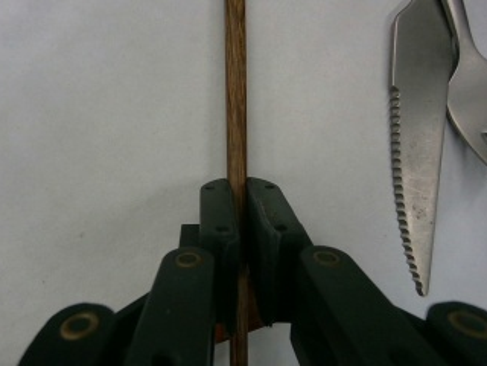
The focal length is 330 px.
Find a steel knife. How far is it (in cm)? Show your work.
Position in the image: (422, 48)
Opposite edges: (391, 146), (442, 148)
Size in the image = √((442 − 391)² + (148 − 146)²) = 51 px
Actual size ≈ 1.8 cm
Distance from the camera = focal length × actual size / size in the image = 330 × 1.8 / 51 = 11.6 cm
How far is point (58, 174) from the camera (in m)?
0.11
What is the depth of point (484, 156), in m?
0.11
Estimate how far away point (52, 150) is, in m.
0.11
